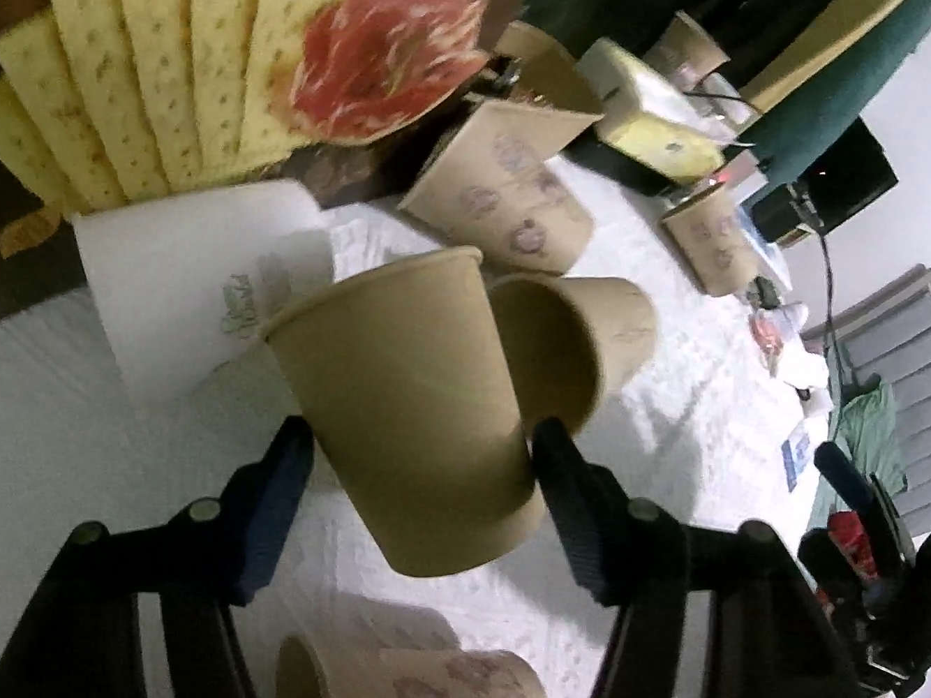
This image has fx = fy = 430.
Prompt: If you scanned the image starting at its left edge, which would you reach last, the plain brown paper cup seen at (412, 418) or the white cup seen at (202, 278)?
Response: the plain brown paper cup

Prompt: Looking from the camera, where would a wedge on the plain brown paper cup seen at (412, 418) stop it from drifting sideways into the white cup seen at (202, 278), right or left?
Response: left

